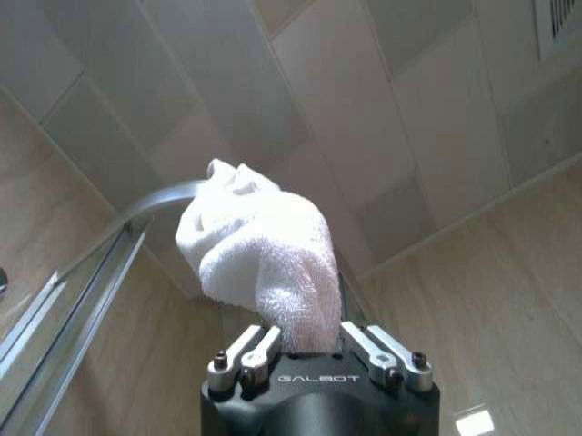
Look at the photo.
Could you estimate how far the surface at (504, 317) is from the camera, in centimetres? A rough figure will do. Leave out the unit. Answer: 96
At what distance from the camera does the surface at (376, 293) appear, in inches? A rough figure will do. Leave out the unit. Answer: 52
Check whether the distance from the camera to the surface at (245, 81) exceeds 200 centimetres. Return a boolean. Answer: false
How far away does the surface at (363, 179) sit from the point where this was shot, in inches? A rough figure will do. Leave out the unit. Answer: 47
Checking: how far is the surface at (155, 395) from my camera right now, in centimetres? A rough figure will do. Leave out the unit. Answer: 119
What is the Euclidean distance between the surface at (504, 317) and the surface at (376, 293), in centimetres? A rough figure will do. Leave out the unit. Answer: 48
